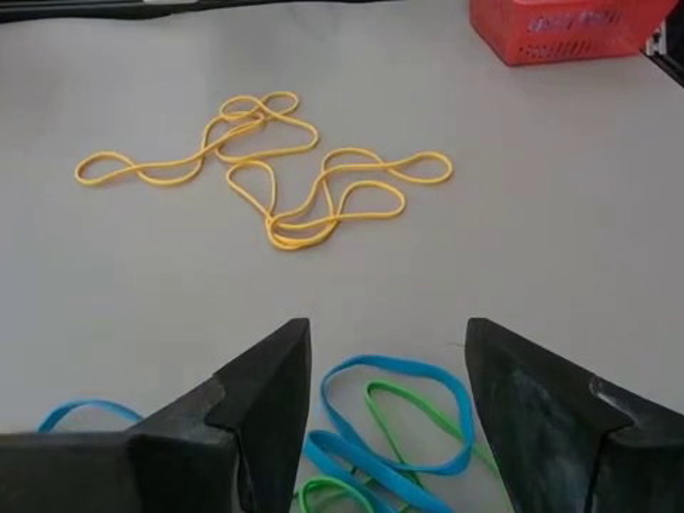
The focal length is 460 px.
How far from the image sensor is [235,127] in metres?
0.325

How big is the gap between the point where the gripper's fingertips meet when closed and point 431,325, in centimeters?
11.8

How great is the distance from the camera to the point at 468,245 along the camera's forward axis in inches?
10.09

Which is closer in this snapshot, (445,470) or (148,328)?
(445,470)

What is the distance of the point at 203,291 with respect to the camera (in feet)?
0.769

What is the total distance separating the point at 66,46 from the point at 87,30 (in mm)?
32

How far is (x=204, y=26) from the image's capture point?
1.411ft

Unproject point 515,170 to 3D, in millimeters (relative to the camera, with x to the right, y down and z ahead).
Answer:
(113, -56, 300)

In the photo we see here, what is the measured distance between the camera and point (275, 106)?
0.346 meters

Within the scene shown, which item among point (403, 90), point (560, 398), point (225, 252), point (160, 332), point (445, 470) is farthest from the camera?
point (403, 90)

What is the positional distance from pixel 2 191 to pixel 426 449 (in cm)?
28.7

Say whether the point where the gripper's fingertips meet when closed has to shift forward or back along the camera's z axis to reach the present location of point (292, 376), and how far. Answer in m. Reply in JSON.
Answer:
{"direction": "back", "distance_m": 0.026}

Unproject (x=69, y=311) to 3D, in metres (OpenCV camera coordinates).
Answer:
(-0.134, 0.027, 0.226)

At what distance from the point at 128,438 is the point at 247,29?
1.500ft

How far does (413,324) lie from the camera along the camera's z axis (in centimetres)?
22.3

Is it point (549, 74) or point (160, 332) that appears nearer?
point (160, 332)

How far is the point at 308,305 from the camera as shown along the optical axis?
229 millimetres

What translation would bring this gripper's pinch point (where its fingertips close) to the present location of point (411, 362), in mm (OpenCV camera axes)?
(20, 27, 95)

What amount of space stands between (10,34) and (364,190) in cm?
37.4

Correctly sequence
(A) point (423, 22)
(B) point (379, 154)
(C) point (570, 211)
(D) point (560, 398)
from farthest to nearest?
(A) point (423, 22) > (B) point (379, 154) > (C) point (570, 211) > (D) point (560, 398)

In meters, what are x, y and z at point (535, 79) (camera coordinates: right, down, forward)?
(0.160, -0.147, 0.379)

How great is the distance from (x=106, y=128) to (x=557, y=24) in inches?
13.90

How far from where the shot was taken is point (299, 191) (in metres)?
0.284

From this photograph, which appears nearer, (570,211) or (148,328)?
(148,328)

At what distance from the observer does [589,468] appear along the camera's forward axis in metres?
0.060

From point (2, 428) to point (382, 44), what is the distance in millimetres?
385

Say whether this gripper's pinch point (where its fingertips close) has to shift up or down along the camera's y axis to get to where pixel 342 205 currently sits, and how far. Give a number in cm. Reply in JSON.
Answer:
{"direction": "up", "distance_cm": 5.0}
